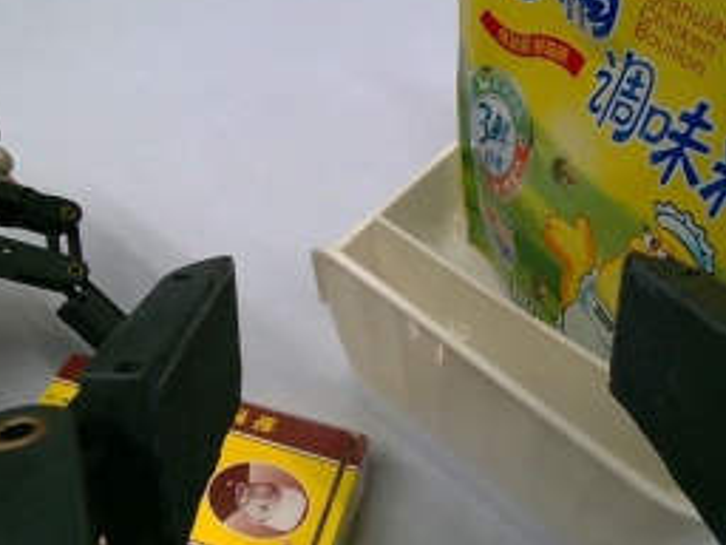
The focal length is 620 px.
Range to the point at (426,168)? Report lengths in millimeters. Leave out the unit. 237
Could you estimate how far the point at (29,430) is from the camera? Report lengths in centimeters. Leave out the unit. 6.7
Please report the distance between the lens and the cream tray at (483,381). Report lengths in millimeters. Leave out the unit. 147
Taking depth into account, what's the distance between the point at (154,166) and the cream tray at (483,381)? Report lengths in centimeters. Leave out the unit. 24.9
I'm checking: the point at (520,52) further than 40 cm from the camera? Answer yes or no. no
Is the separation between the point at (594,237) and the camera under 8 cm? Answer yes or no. no
